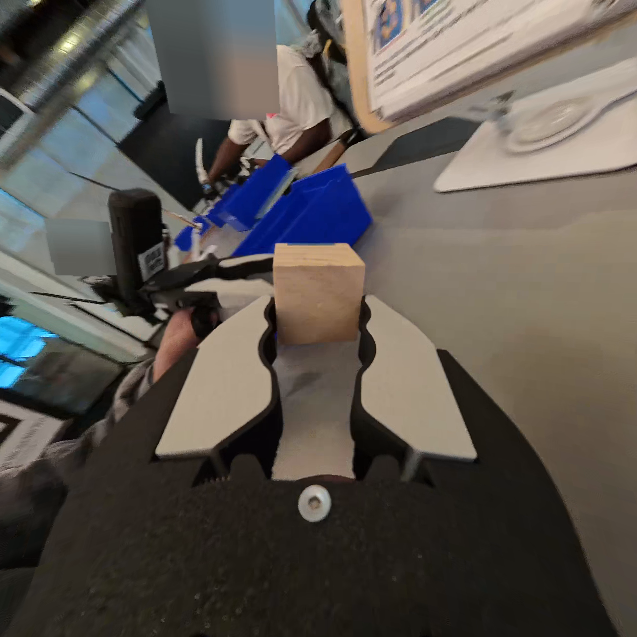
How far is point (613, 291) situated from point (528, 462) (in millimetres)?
199

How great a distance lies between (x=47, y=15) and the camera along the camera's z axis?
3028 mm

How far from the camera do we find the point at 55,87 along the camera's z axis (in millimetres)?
3118

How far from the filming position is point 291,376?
35.5 cm

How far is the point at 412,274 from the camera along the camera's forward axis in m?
0.32

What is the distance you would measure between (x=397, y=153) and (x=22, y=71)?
16.738 feet

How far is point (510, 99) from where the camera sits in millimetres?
397

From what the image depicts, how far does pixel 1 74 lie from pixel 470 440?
5493 mm

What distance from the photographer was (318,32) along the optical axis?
110.3 centimetres

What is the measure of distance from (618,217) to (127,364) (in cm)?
502.5

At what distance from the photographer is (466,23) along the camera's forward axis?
0.702 ft

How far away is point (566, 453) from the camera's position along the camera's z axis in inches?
5.93

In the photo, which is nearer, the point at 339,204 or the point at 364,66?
the point at 364,66

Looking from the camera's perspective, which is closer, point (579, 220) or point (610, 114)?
point (579, 220)

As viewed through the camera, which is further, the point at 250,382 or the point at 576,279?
the point at 576,279

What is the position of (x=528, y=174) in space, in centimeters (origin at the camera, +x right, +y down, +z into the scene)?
(22.3, -15.3, 28.3)

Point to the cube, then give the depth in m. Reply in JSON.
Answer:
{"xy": [318, 296], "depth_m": 0.116}

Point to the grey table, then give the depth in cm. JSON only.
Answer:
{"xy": [517, 310], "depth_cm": 21.4}

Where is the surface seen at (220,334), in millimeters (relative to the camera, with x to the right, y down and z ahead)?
(-36, 6, 98)
